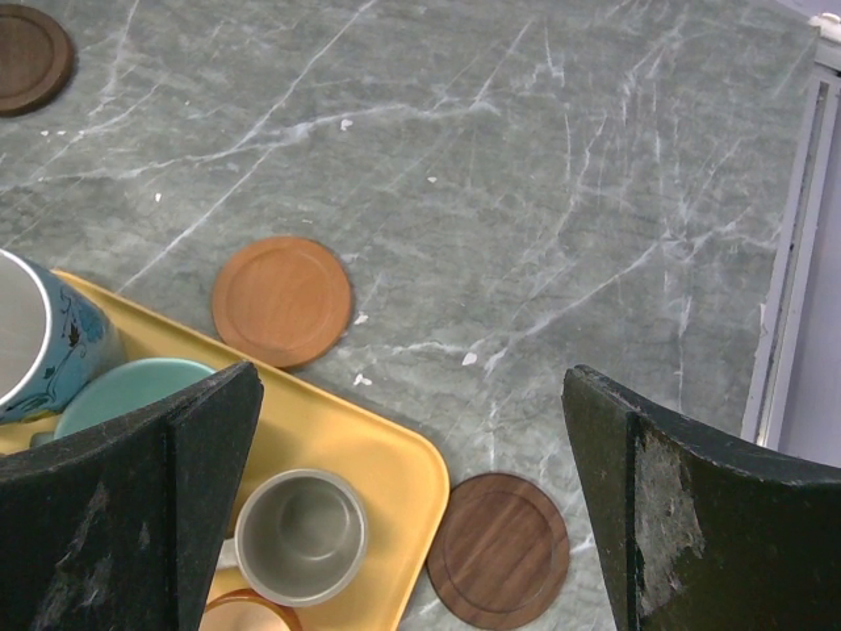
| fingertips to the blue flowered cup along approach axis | 5.3 cm. |
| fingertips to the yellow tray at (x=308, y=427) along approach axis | 6.8 cm. |
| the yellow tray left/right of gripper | Left. |
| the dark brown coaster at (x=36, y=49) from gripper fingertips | 40.7 cm. |
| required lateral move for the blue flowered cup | Left. |
